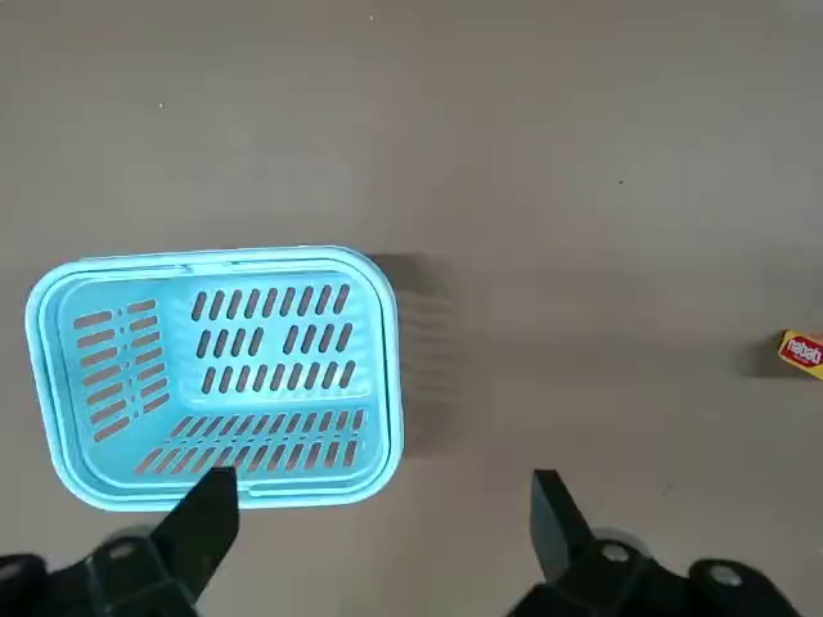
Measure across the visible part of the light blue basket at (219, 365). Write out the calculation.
True size ≈ 32.7 cm
Opposite edges: (36, 387), (403, 372)
Size in the image = √((403 - 36)² + (387 - 372)²) = 367 px
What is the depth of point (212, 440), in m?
0.549
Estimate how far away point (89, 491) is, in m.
0.458
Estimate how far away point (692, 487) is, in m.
0.642
